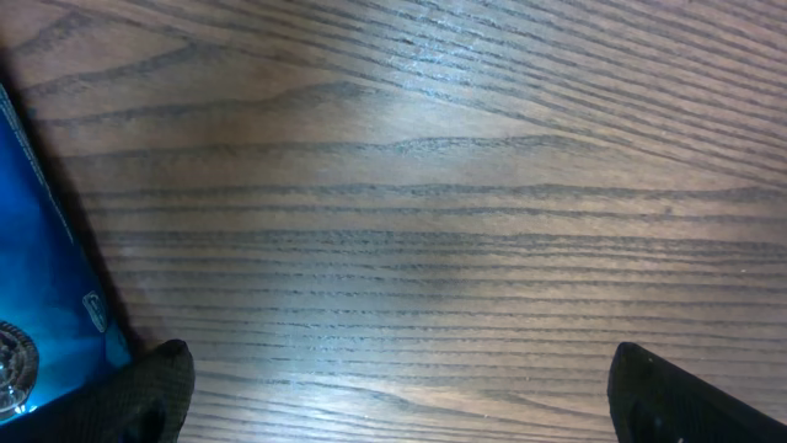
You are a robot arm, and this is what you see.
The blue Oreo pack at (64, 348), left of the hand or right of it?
left
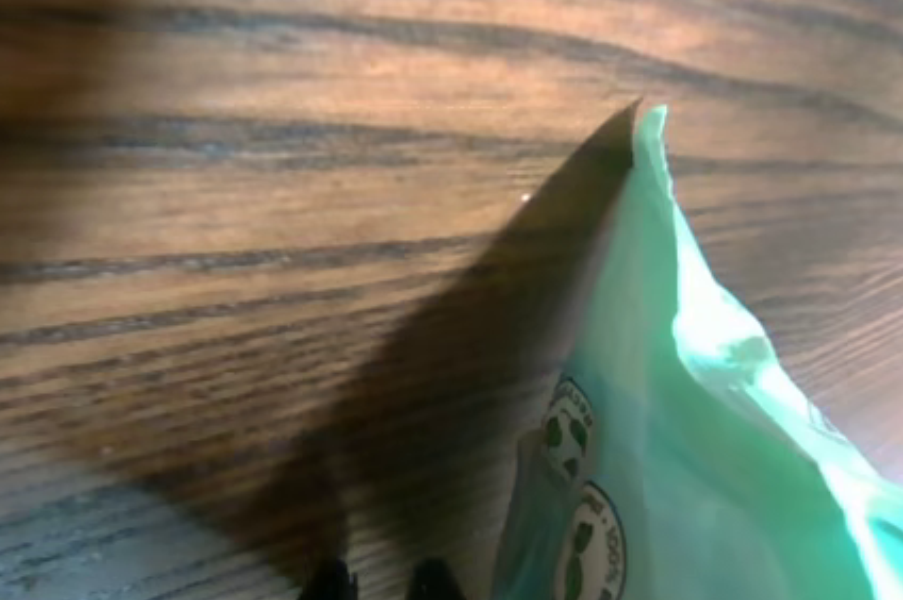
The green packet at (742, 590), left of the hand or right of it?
right
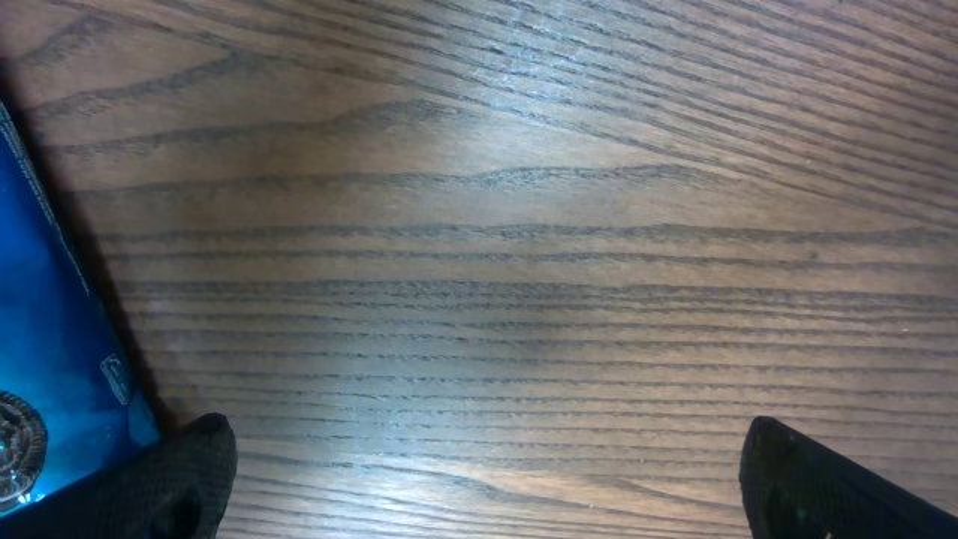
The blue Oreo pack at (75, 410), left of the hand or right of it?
left
